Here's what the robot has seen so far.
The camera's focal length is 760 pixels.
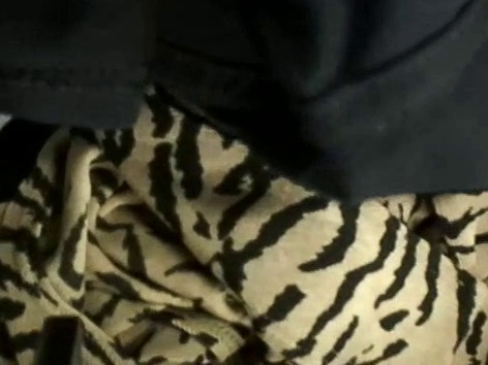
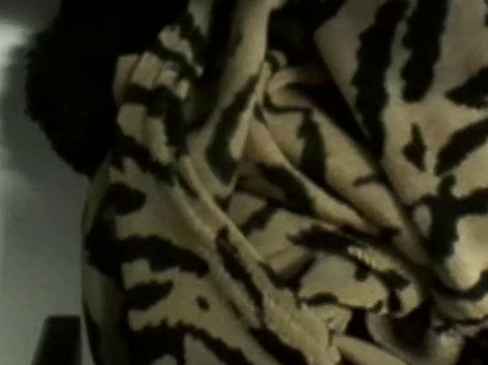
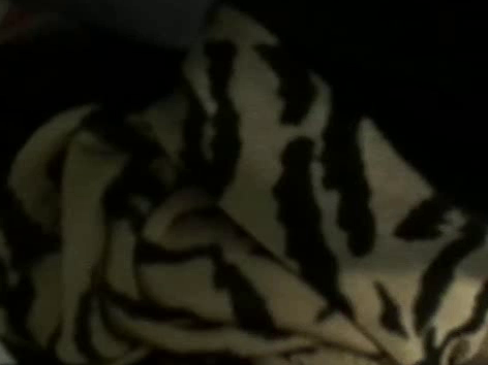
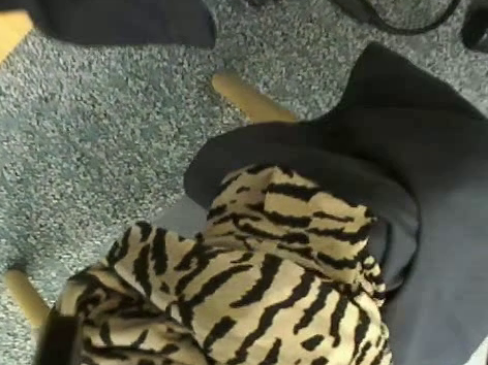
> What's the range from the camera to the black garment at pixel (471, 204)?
The camera is 33.9 centimeters from the black garment at pixel (471, 204).
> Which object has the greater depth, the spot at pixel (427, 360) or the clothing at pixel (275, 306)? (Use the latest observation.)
I'd go with the spot at pixel (427, 360).
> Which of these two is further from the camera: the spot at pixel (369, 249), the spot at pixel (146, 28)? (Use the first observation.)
The spot at pixel (369, 249), it's more distant.
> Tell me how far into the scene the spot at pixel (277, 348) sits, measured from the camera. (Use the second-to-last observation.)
That's 10.2 centimeters.
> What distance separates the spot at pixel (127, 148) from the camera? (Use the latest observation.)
About 107.7 centimeters.
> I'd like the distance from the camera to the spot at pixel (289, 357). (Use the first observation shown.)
It's 19.7 centimeters away.
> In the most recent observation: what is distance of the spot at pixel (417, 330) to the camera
It's roughly 34.8 centimeters from the lens.
